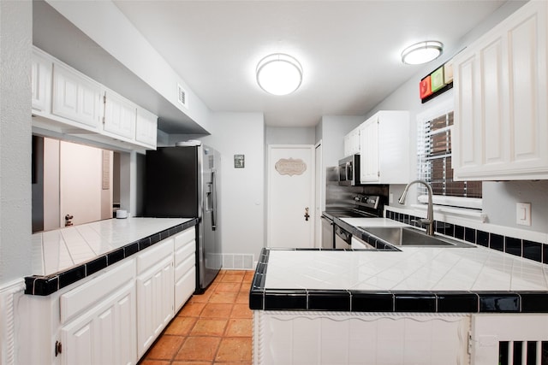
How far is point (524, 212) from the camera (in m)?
1.36
